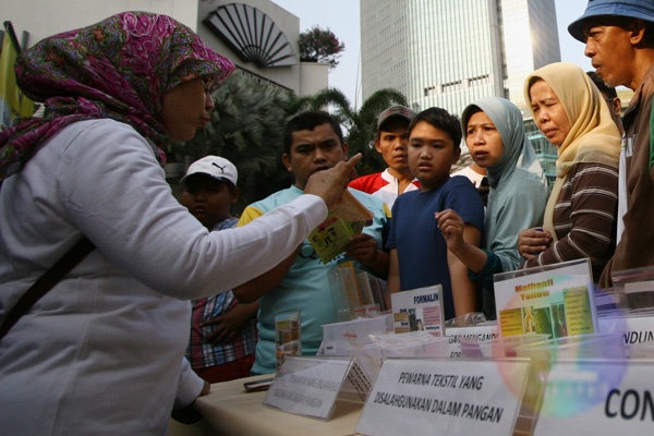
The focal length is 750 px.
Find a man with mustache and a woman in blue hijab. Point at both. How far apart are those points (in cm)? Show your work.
Man with mustache: pixel (304, 263), depth ≈ 234.9 cm
Woman in blue hijab: pixel (504, 195), depth ≈ 242.3 cm
Gap across the image ≈ 67.7 cm
Depth gap = 242.3 − 234.9 = 7.4 cm
Distance = √(gap across the image² + depth gap²) = √(67.7² + 7.4²) = 68.1 cm
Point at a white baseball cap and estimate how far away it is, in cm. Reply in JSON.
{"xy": [214, 169], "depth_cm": 318.6}
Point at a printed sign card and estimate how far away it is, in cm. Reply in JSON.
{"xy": [316, 385], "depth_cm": 161.5}
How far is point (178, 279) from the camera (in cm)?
155.9
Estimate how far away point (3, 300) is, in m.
1.604
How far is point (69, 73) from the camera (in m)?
1.750
